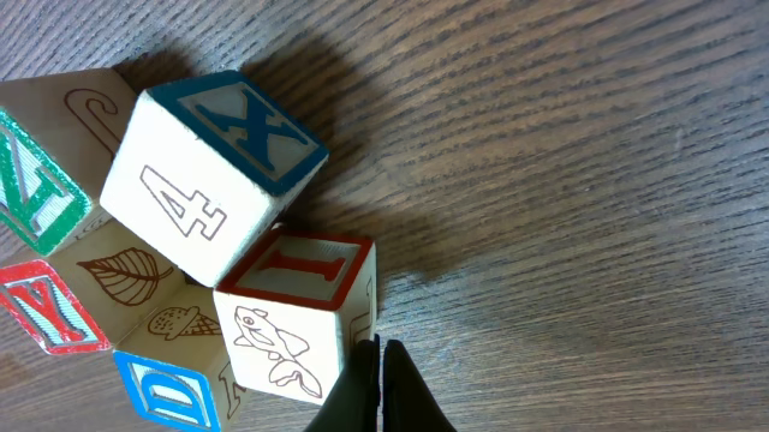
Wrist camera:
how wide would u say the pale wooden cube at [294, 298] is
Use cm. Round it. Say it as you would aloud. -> Four centimetres.
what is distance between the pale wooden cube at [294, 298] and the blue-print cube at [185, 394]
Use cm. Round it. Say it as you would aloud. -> Five centimetres.
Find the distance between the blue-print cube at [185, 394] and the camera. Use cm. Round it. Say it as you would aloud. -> Eleven centimetres.
